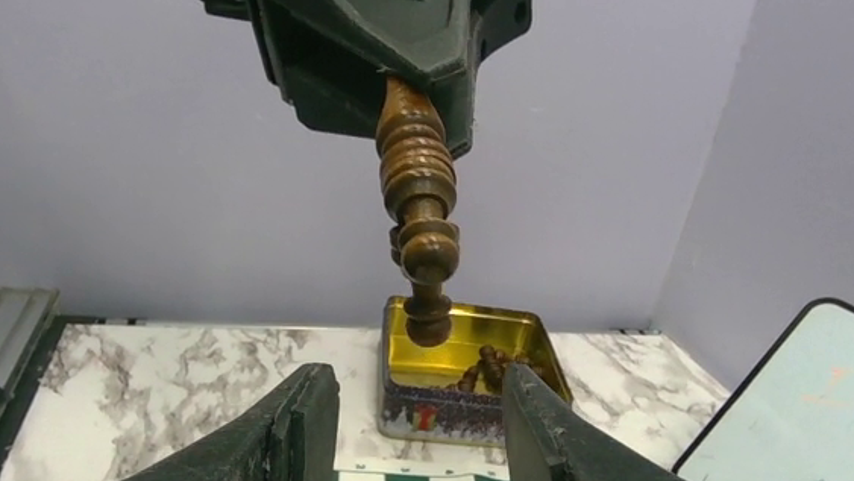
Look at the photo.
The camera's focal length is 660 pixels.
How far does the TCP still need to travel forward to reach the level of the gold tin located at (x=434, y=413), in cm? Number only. 20.5
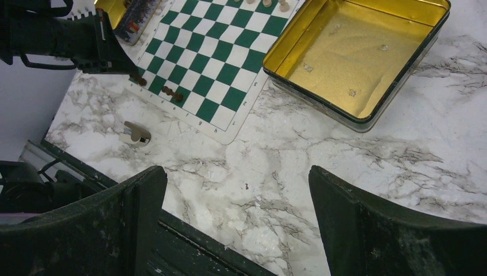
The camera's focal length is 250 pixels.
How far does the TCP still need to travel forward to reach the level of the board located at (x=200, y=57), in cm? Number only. 35.4
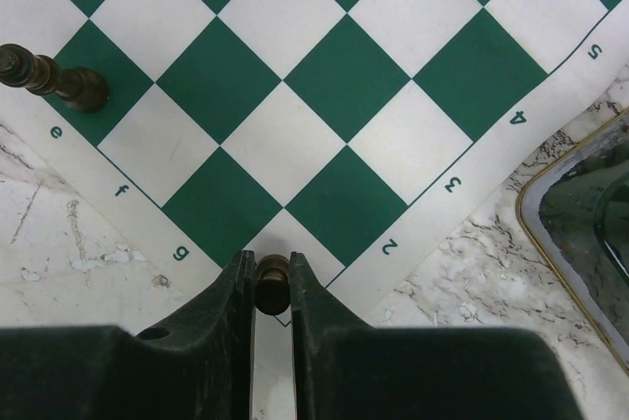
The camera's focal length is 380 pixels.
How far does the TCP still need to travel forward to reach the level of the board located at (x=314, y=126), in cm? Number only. 4.6
